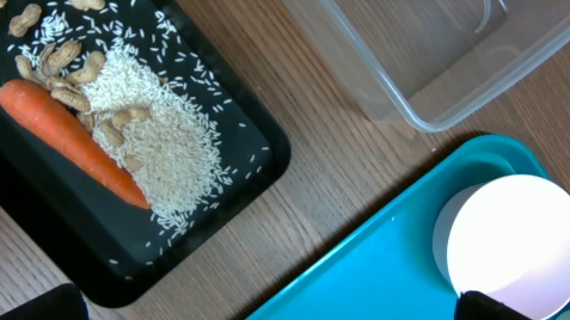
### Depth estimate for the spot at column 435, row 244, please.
13.1 inches

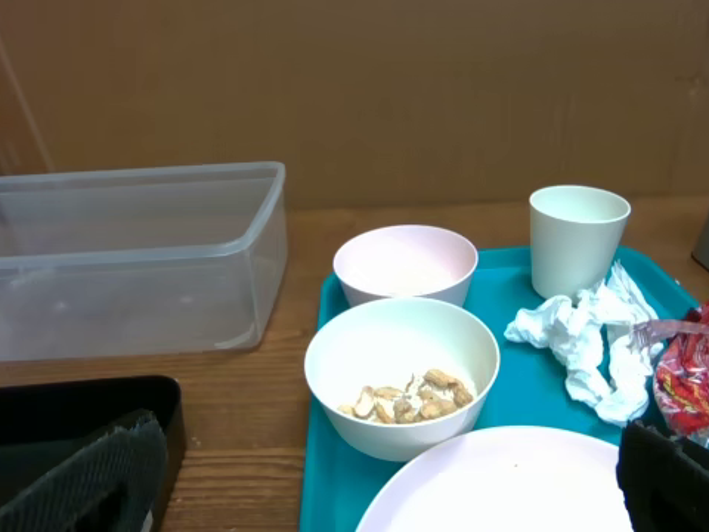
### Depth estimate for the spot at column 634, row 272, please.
16.3 inches

